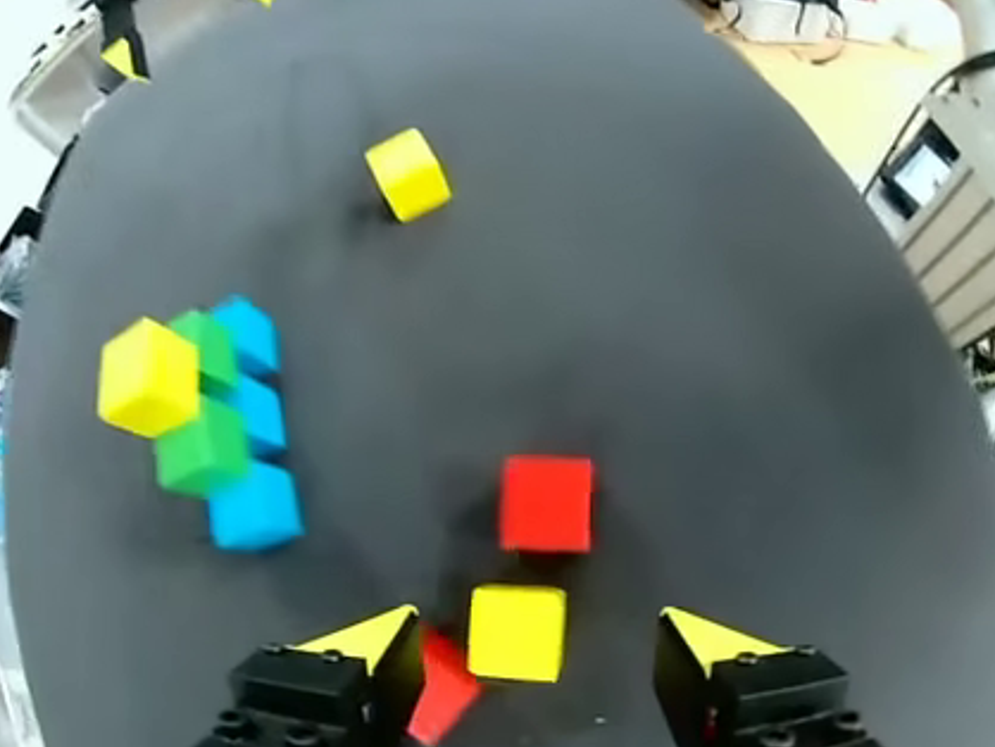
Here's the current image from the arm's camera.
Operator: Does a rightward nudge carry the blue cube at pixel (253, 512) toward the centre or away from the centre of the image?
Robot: toward the centre
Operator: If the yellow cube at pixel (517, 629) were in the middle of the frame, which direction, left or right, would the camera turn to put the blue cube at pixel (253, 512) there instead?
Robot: left
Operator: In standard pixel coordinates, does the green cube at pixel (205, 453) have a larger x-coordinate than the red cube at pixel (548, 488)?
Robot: no
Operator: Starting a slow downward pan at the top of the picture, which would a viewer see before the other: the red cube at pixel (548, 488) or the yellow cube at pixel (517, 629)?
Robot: the red cube
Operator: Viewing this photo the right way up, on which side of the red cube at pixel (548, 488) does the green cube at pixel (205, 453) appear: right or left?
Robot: left
